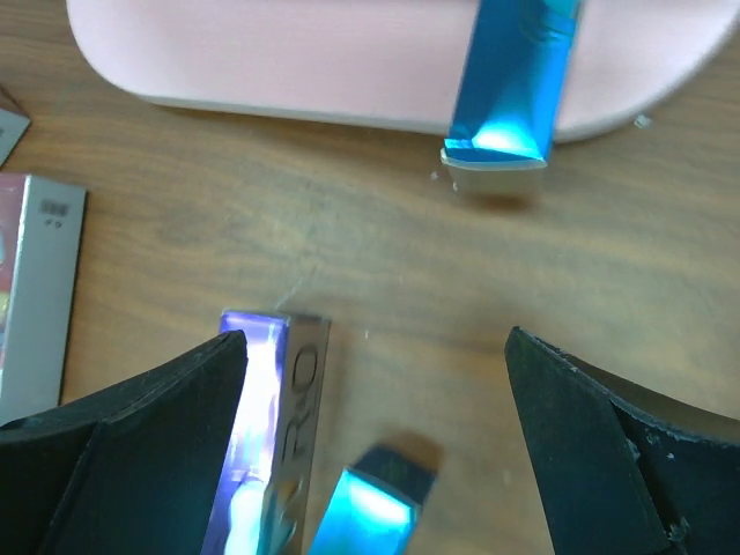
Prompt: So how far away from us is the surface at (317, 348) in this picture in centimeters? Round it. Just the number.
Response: 26

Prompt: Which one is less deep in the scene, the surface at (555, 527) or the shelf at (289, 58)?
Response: surface at (555, 527)

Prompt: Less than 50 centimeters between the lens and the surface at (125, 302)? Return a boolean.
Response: True

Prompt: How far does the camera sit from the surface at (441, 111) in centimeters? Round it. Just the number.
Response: 23

